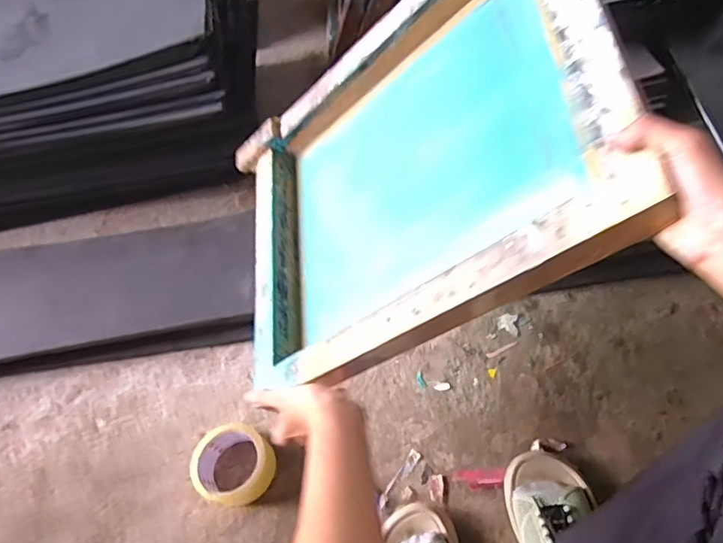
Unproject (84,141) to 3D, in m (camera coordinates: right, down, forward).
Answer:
(-0.404, -0.194, 0.873)

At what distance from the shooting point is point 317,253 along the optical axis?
0.65m

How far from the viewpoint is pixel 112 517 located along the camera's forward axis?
29.96 inches

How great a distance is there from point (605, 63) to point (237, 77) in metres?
0.63

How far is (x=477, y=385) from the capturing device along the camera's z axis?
757mm

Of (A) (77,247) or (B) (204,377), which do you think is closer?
(B) (204,377)

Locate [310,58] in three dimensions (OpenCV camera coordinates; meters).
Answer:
(-0.097, -0.446, 1.163)

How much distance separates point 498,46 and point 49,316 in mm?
779

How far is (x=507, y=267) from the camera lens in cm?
38.9

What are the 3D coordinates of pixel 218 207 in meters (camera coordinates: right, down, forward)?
(-0.244, -0.113, 0.999)

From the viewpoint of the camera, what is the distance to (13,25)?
0.84 meters

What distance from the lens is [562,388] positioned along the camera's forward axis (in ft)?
2.36

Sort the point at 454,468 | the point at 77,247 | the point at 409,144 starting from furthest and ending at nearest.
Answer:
the point at 77,247 → the point at 454,468 → the point at 409,144

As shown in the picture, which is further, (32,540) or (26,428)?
(26,428)

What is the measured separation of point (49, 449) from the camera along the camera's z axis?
824mm

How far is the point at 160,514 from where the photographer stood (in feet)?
2.44

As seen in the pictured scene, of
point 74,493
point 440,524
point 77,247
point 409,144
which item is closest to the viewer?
point 409,144

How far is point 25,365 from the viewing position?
35.15 inches

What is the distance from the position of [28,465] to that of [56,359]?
0.15 meters

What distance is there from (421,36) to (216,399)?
0.57 m

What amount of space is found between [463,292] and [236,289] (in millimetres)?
501

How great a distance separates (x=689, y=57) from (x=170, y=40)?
0.78 metres
